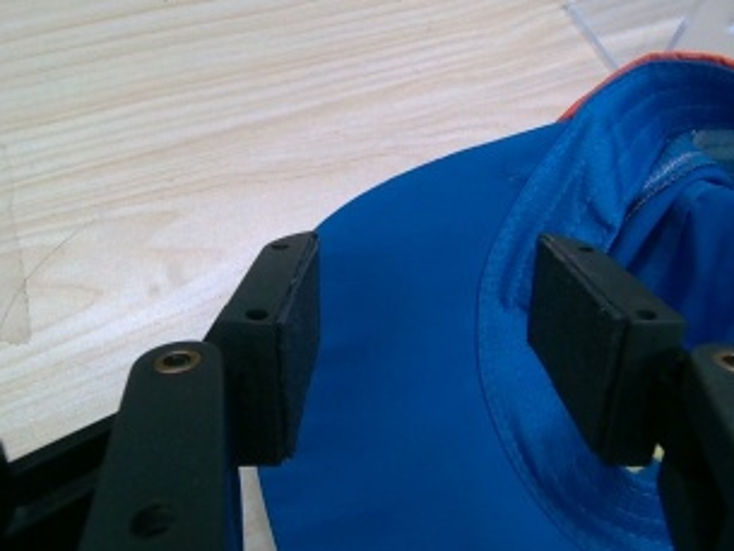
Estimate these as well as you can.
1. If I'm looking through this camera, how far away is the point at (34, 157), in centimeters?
Around 20 centimeters
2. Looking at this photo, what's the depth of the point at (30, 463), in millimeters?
Around 67 millimeters
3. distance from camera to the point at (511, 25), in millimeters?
Around 237 millimeters
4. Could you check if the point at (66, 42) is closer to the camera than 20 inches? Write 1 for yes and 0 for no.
1
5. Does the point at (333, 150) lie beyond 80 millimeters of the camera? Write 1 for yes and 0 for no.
1
